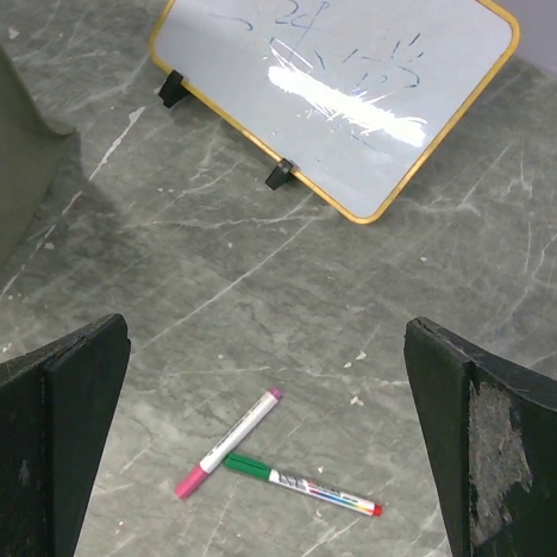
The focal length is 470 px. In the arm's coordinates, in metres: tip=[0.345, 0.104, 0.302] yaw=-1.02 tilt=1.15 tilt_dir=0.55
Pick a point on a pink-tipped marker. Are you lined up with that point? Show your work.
Pink-tipped marker: at (233, 437)
Spot straight below the gripper: (276, 371)
Error right in the image ~ -0.036 m
Error up in the image ~ -0.057 m
Image right, in the arm's axes = (cos(yaw), sin(yaw)) = (cos(-1.02), sin(-1.02)) = (0.523, -0.852)
Image up, in the arm's axes = (-sin(yaw), cos(yaw)) = (0.852, 0.523)
Move = error right * image right + error up * image up = -0.036 * (0.523, -0.852) + (-0.057) * (0.852, 0.523) = (-0.067, 0.001) m
Target = tip + move = (0.345, 0.104) + (-0.067, 0.001) = (0.278, 0.105) m
Distance to move = sqrt((-0.067)**2 + 0.001**2) = 0.067 m
Lined up (within 0.02 m)? 0.067 >= 0.02, so no
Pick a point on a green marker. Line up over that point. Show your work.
Green marker: at (236, 462)
Spot straight below the gripper: (276, 371)
Error right in the image ~ -0.034 m
Error up in the image ~ -0.078 m
Image right, in the arm's axes = (cos(yaw), sin(yaw)) = (cos(-1.02), sin(-1.02)) = (0.523, -0.852)
Image up, in the arm's axes = (-sin(yaw), cos(yaw)) = (0.852, 0.523)
Move = error right * image right + error up * image up = -0.034 * (0.523, -0.852) + (-0.078) * (0.852, 0.523) = (-0.084, -0.012) m
Target = tip + move = (0.345, 0.104) + (-0.084, -0.012) = (0.261, 0.092) m
Distance to move = sqrt((-0.084)**2 + (-0.012)**2) = 0.085 m
Lined up already (within 0.02 m)? 0.085 >= 0.02, so no
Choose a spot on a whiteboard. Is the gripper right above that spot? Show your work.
Whiteboard: at (348, 80)
Spot straight below the gripper: (276, 371)
Error right in the image ~ 0.062 m
Error up in the image ~ 0.255 m
Image right, in the arm's axes = (cos(yaw), sin(yaw)) = (cos(-1.02), sin(-1.02)) = (0.523, -0.852)
Image up, in the arm's axes = (-sin(yaw), cos(yaw)) = (0.852, 0.523)
Move = error right * image right + error up * image up = 0.062 * (0.523, -0.852) + 0.255 * (0.852, 0.523) = (0.250, 0.081) m
Target = tip + move = (0.345, 0.104) + (0.250, 0.081) = (0.595, 0.185) m
Distance to move = sqrt(0.250**2 + 0.081**2) = 0.263 m
Lined up (within 0.02 m)? 0.263 >= 0.02, so no
